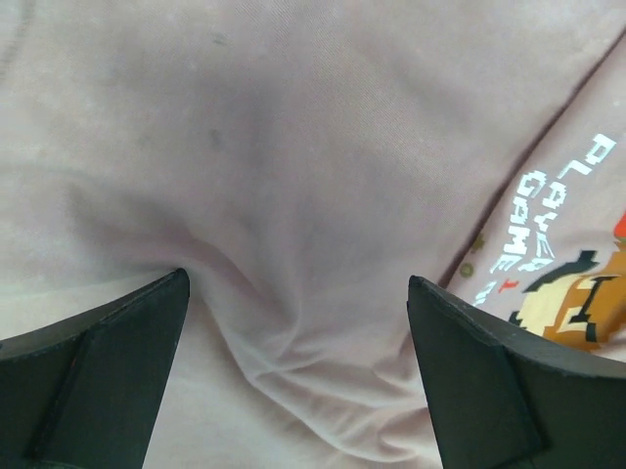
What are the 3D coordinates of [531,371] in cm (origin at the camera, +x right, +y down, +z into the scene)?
(3.8, 2.3, 6.6)

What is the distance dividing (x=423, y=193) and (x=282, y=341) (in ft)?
0.325

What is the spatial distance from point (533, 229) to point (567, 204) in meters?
0.024

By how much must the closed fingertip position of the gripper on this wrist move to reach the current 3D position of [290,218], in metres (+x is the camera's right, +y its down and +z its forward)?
(-0.003, -0.026, 0.014)

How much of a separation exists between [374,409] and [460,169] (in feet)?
0.506

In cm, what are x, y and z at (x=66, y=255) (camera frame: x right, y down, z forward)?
(-9.2, 0.7, 14.2)

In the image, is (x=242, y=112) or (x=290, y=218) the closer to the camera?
(x=242, y=112)

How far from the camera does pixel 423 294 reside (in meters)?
0.129

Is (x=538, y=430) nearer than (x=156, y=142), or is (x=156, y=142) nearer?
(x=538, y=430)

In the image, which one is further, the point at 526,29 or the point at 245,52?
the point at 526,29

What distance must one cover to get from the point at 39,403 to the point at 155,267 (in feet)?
0.289

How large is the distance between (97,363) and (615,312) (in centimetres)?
32.0

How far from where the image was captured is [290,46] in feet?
0.438

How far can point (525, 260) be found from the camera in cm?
21.8

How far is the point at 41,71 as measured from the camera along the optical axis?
0.116 m

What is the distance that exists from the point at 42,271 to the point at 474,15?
193mm

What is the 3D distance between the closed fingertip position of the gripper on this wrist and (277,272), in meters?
0.025

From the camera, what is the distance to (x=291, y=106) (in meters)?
0.143

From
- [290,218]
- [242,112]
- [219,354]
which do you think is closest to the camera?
[242,112]

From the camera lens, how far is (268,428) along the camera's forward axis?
21.6cm

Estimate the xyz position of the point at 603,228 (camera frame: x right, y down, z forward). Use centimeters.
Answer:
(17.4, -0.5, 22.6)

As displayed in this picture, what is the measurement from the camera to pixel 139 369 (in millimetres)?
109

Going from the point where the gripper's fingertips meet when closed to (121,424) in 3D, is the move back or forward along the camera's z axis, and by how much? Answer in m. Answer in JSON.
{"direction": "back", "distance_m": 0.051}

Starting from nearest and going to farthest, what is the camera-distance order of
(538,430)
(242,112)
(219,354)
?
(538,430)
(242,112)
(219,354)

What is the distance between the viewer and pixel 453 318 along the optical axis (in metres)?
0.101

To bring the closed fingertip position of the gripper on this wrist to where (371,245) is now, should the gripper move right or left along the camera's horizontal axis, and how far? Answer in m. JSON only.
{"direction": "right", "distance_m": 0.034}

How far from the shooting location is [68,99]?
0.398 feet
